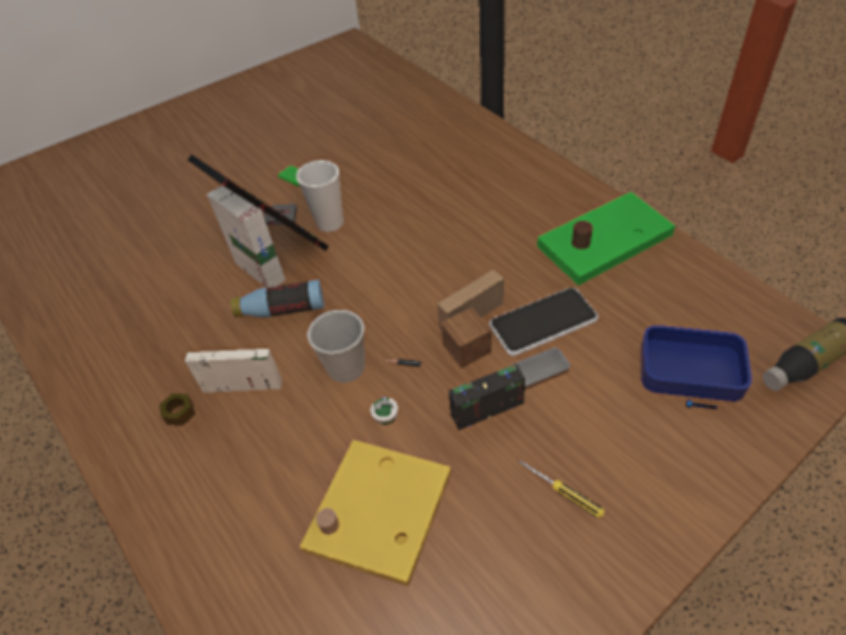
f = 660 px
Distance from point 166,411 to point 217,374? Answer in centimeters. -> 8.1
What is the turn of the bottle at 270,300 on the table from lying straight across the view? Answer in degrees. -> 8
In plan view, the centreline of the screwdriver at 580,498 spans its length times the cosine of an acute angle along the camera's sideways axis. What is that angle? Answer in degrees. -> 40
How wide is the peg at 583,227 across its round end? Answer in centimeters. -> 3.2
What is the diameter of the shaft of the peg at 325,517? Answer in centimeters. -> 2.3
